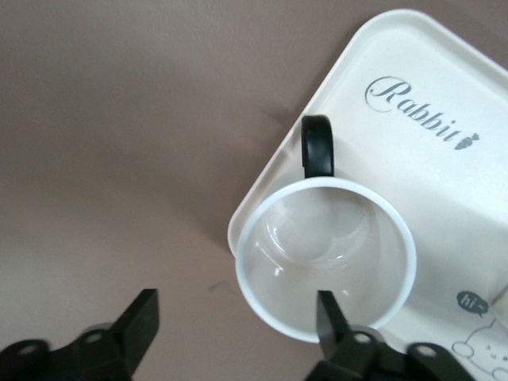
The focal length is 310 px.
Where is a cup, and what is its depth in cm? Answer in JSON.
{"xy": [321, 232], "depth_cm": 24.5}
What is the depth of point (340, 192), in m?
0.232
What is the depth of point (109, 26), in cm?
23.4
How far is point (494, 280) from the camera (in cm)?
24.0
